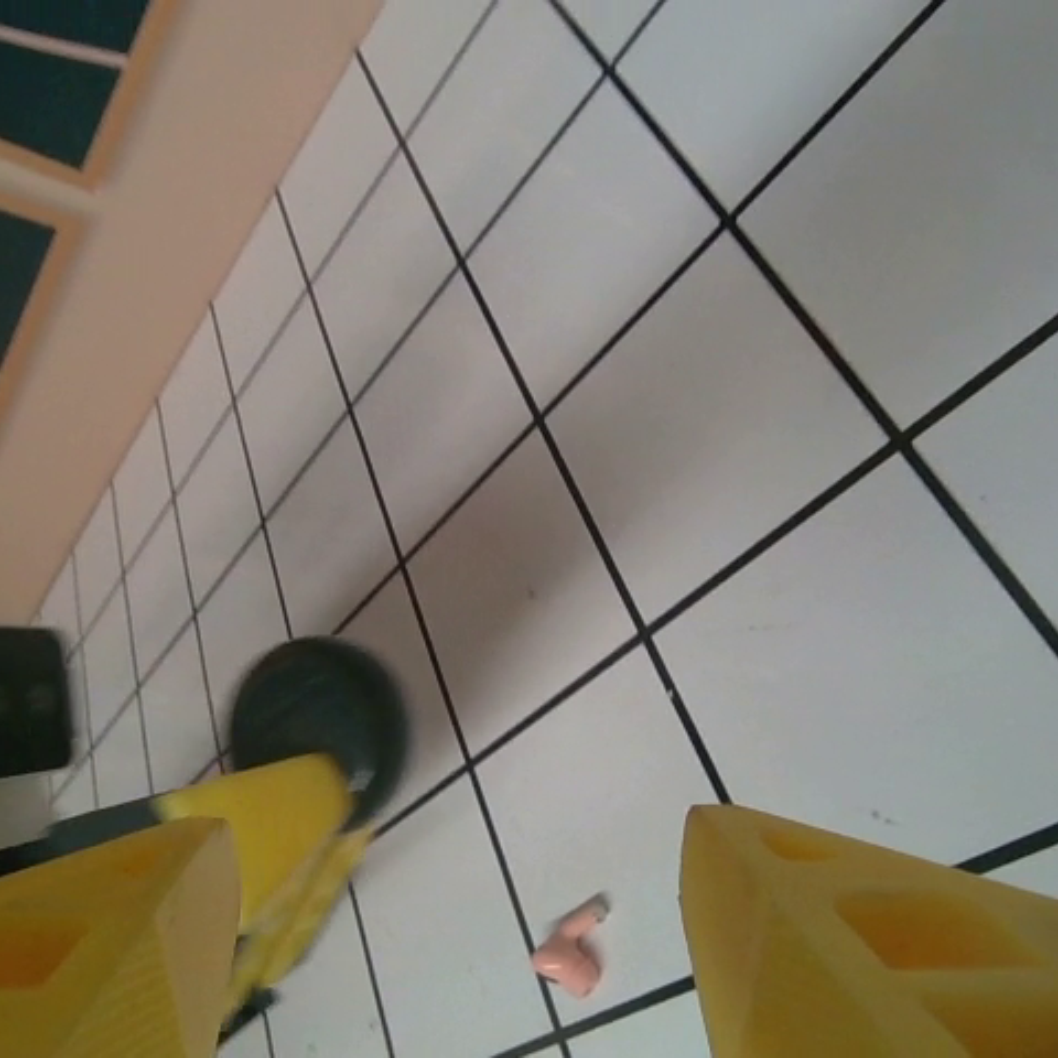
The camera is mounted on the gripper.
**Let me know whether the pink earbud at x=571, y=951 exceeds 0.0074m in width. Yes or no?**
yes

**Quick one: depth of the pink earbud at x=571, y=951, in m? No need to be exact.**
0.29m, roughly.

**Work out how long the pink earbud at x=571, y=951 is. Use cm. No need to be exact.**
3cm.

